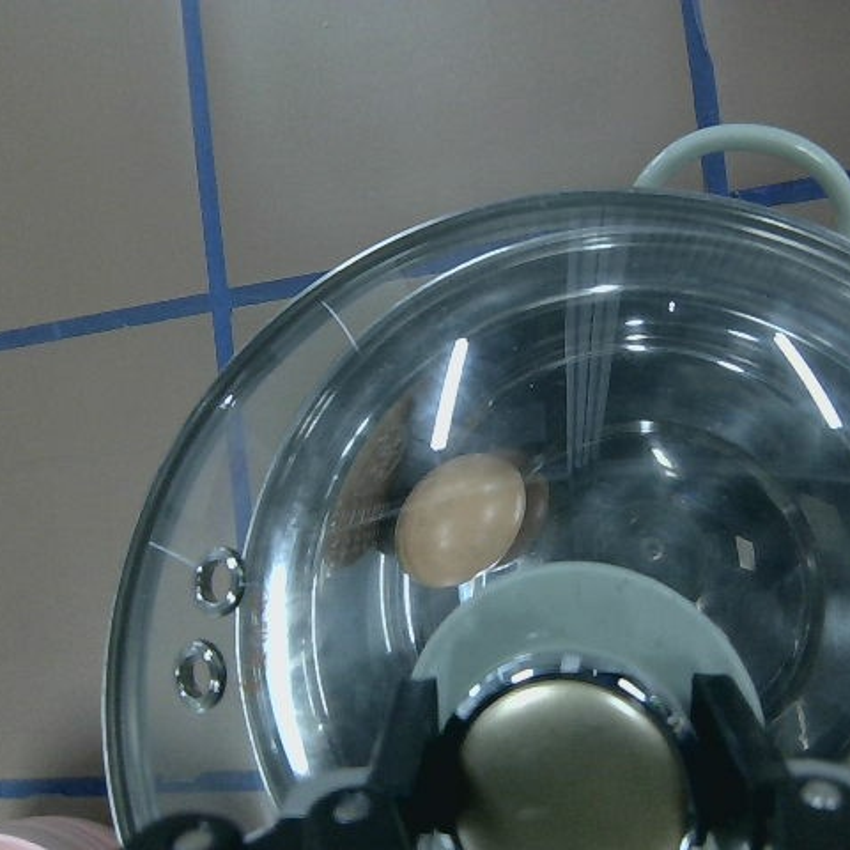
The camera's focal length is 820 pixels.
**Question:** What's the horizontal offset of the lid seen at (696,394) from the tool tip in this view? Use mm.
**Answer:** right by 51 mm

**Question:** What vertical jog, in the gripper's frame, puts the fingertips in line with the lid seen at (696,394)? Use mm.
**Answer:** up by 59 mm

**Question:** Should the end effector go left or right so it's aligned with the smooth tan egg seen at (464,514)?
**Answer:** left

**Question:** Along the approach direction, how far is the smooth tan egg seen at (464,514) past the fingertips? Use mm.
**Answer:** 144 mm

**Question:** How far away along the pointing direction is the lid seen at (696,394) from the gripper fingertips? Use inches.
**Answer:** 4.4 in

